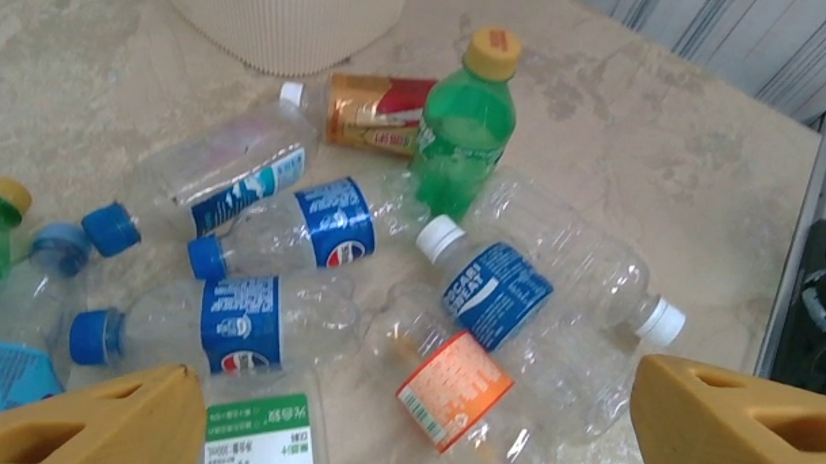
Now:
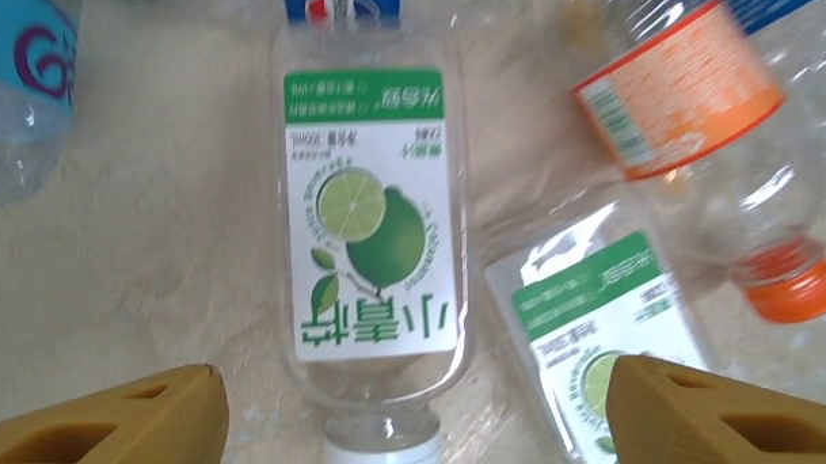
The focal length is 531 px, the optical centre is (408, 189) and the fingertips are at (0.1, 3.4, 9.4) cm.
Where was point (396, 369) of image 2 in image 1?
out of view
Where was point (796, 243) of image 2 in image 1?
out of view
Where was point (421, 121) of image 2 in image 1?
[294, 429]
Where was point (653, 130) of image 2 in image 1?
[439, 416]
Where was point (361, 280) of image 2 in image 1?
out of view
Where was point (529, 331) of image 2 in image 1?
out of view
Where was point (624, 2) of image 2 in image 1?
[416, 339]
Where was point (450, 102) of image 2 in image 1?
[313, 414]
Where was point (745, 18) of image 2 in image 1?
[486, 340]
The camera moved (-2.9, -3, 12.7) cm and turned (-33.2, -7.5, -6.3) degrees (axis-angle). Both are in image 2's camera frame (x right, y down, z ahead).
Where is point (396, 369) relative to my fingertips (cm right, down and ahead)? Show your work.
Match in image 1: out of view, so can't triangulate
Depth ≈ 17.1 cm
Right of the camera = (x − centre x) × depth ÷ focal length = (396 − 408) × 17.1 ÷ 531 = -0.4 cm
Down from the camera = (y − centre y) × depth ÷ focal length = (369 − 189) × 17.1 ÷ 531 = 5.8 cm
Offset = (right, down, depth) − fingertips = (-0.4, 5.8, 17.1) − (0.1, 3.4, 9.4) = (-0.5, 2.4, 7.7) cm
Would closing now pinch that exact spot? no
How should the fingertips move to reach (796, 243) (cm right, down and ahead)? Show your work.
Match in image 1: out of view, so can't triangulate
Depth ≈ 18.6 cm
Right of the camera ≈ 13.8 cm
Down from the camera ≈ 1.9 cm
Offset = (right, down, depth) − fingertips = (13.8, 1.9, 18.6) − (0.1, 3.4, 9.4) = (13.7, -1.5, 9.2) cm
Would closing now pinch that exact spot? no
